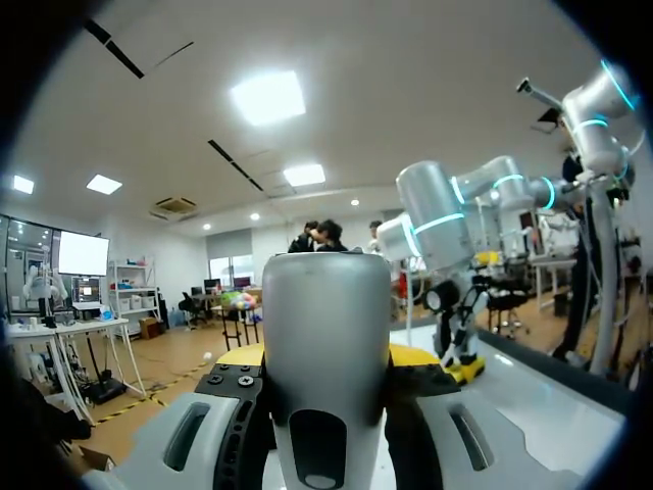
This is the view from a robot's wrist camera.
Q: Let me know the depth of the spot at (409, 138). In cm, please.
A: 253.8 cm
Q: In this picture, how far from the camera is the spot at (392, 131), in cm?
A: 238.3 cm
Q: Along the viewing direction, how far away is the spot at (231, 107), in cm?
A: 158.8 cm
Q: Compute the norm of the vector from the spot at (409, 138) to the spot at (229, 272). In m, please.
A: 4.863 m
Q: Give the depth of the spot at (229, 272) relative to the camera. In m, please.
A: 5.003 m
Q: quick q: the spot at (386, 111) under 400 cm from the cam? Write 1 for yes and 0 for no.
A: 1
